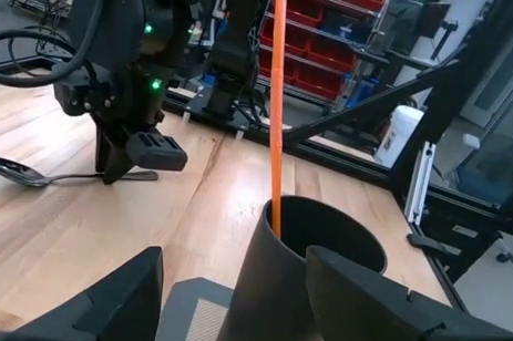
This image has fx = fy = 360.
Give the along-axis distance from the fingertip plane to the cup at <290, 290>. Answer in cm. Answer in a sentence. The approach depth from the fingertips to the cup at <290, 290> is about 7.5 cm.
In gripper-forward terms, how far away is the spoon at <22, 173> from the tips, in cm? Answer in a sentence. Along the gripper's pointing direction, the spoon at <22, 173> lies ahead of the fingertips by 29.1 cm.
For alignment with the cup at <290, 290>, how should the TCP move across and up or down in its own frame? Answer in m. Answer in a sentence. To center the cup at <290, 290> on the tool axis, the gripper moves 0.038 m to the right and 0.059 m down.
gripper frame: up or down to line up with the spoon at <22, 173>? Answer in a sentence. In the gripper's own frame, the vertical direction toward the spoon at <22, 173> is down.
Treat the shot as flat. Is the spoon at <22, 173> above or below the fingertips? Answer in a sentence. The spoon at <22, 173> appears above the fingertips in the shot.
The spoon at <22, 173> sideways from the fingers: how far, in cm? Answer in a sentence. Measured sideways from the fingers, the position of the spoon at <22, 173> is 21.5 cm to the left.
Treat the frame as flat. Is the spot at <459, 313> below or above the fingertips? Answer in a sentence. The spot at <459, 313> appears below the fingertips in the frame.
